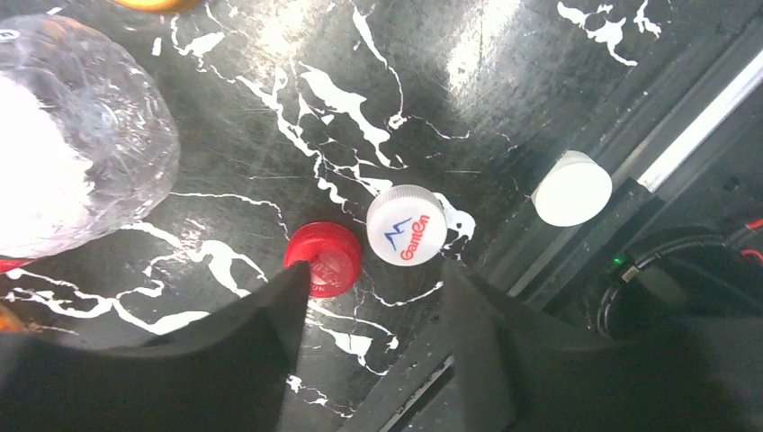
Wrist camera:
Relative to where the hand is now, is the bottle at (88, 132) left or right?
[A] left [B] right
[A] left
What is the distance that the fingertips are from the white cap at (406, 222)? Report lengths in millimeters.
21mm
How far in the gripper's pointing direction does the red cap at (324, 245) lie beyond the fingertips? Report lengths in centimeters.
1.1cm
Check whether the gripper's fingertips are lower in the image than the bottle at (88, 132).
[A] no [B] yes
[B] yes
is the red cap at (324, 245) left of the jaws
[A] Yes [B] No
[A] Yes
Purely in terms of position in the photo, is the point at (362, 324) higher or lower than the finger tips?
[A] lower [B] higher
[A] lower
